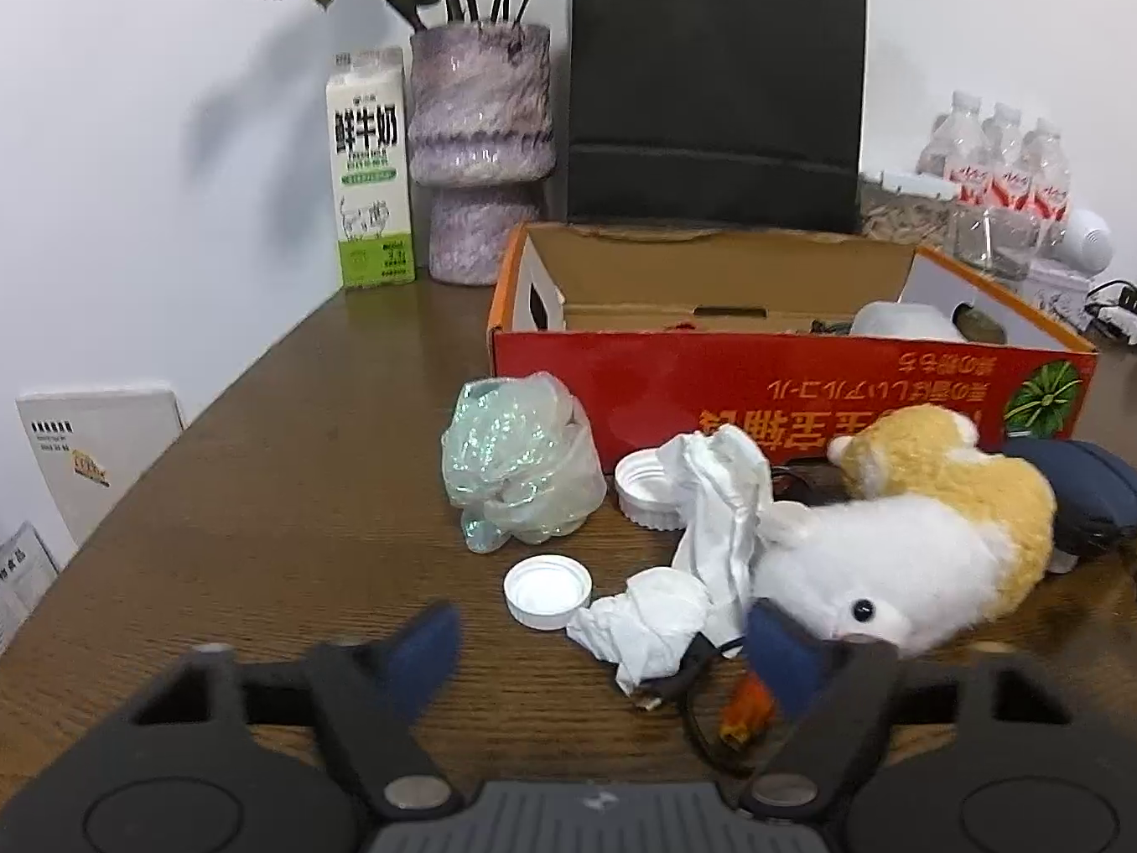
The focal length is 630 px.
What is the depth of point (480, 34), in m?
0.425
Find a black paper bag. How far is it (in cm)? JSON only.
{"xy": [713, 79], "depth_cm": 46.1}
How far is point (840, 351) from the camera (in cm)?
25.9
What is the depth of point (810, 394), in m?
0.271
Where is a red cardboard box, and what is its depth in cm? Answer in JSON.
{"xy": [791, 388], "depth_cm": 26.9}
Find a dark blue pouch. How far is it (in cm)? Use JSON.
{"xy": [1093, 494], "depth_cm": 19.5}
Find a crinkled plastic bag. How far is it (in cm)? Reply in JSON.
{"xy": [519, 471], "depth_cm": 21.8}
